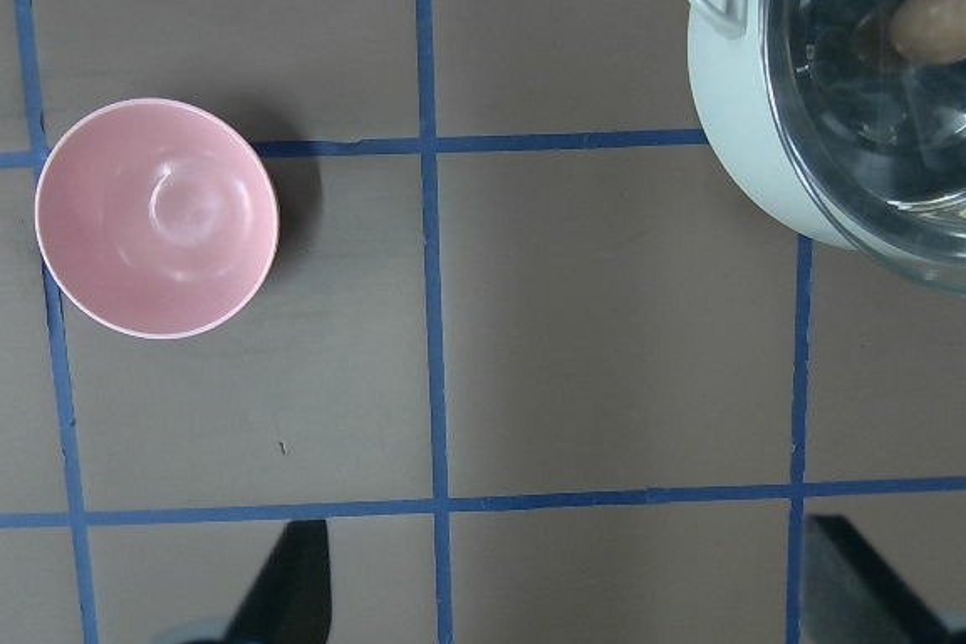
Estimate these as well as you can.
By how much, and which way, is the egg near <938, 27> off to the side of the gripper?
A. right 22.1 centimeters
B. left 22.1 centimeters
Answer: A. right 22.1 centimeters
alignment move for the lid near <904, 119>?
A. right 22.2 centimeters, then up 10.6 centimeters
B. right 22.2 centimeters, then down 10.6 centimeters
C. left 22.2 centimeters, then up 10.6 centimeters
D. left 22.2 centimeters, then down 10.6 centimeters
Answer: A. right 22.2 centimeters, then up 10.6 centimeters
How far forward, along the gripper's axis, is the lid near <904, 119> from the tips of the jaws?
A. 30.2 centimeters
B. 6.9 centimeters
C. 63.0 centimeters
D. 14.5 centimeters
Answer: A. 30.2 centimeters
What is the depth value of the egg near <938, 27>?
A. 4.4 centimeters
B. 41.3 centimeters
C. 9.2 centimeters
D. 19.5 centimeters
Answer: B. 41.3 centimeters
